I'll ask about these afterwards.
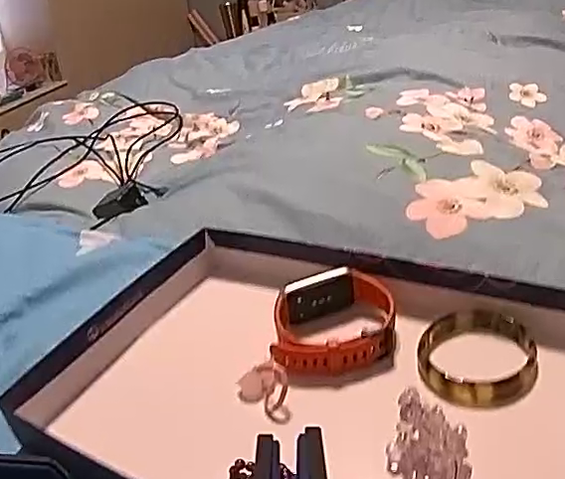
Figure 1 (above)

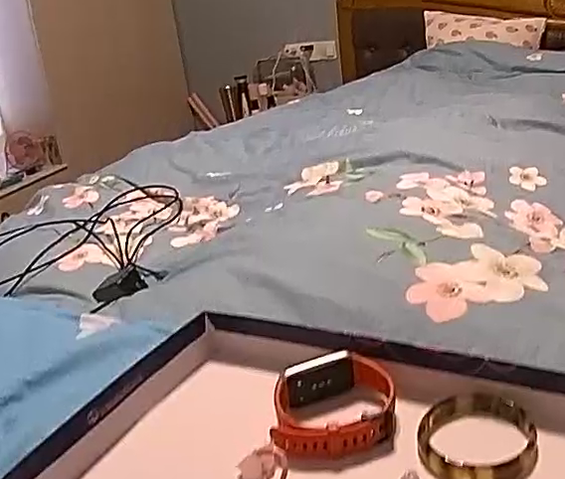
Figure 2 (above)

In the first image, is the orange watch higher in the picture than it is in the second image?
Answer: yes
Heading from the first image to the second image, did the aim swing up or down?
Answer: up
